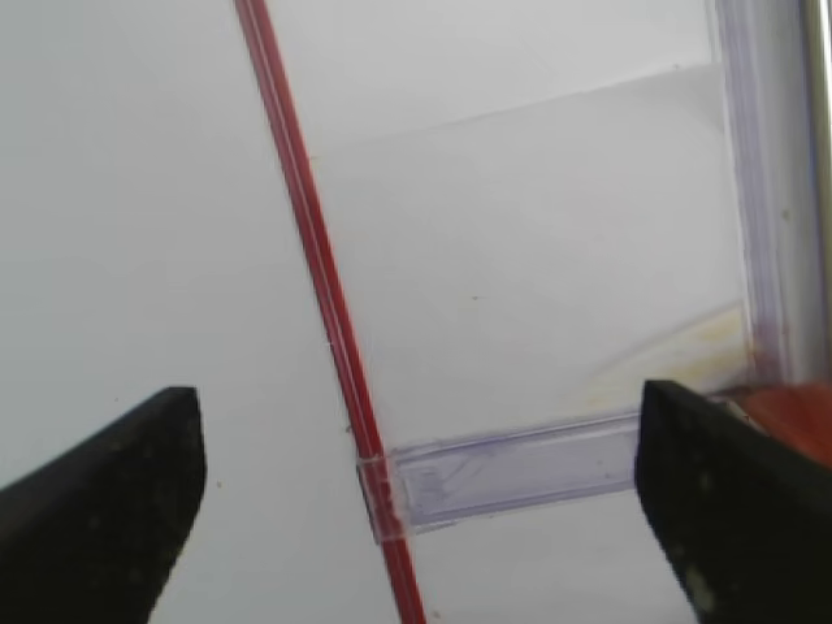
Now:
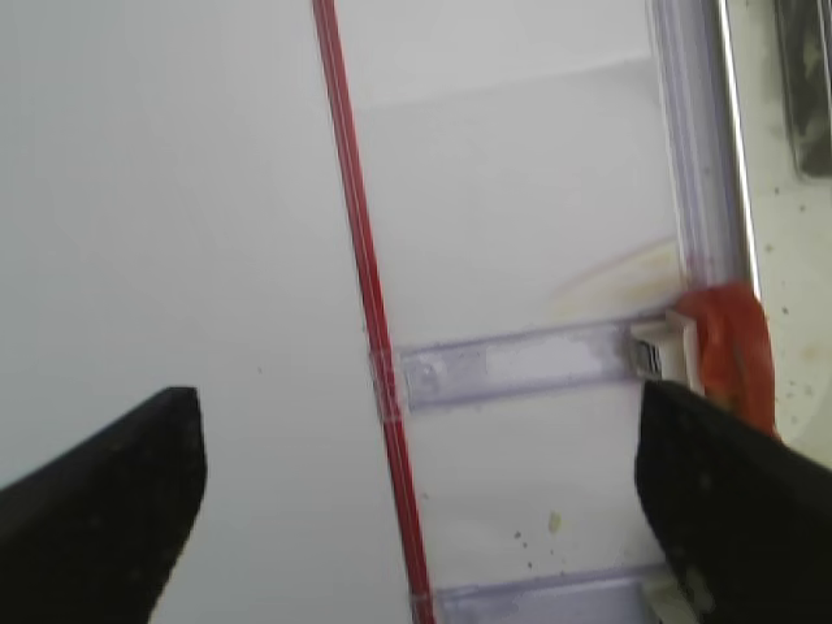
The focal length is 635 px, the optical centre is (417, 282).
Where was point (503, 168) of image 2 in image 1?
[514, 222]
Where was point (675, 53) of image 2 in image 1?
[746, 56]
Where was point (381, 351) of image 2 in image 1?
[372, 459]
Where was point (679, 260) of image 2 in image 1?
[745, 329]
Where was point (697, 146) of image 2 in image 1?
[773, 181]
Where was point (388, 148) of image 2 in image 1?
[358, 204]
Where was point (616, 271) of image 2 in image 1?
[665, 345]
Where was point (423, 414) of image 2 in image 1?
[427, 527]
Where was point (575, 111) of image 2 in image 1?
[608, 142]
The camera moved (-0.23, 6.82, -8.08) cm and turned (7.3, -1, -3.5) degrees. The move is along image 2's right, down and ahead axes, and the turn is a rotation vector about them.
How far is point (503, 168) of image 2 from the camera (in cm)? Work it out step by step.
Match in image 1: (514, 222)
Lens distortion: small
Corrected for the turn = (514, 222) rotated by (-7.3, 1, 3.5) degrees = (526, 309)
Parallax in y = 309 − 168 = 141 px
Pixels from centre = 309 − 282 = 27 px
Depth = (focal length × move down − pixels from centre × move ahead) / parallax = (635 × 6.82 − 27 × (-8.08)) / 141 = (4330.7 − (-218.16)) / 141 = 4548.86 / 141 = 32.3 cm
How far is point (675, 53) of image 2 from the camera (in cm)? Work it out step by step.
Match in image 1: (746, 56)
Lens distortion: small
Corrected for the turn = (746, 56) rotated by (-7.3, 1, 3.5) degrees = (759, 162)
Parallax in y = 162 − 53 = 109 px
Pixels from centre = 162 − 282 = -120 px
Depth = (focal length × move down − pixels from centre × move ahead) / parallax = (635 × 6.82 − (-120) × (-8.08)) / 109 = (4330.7 − 969.6) / 109 = 3361.1 / 109 = 30.8 cm
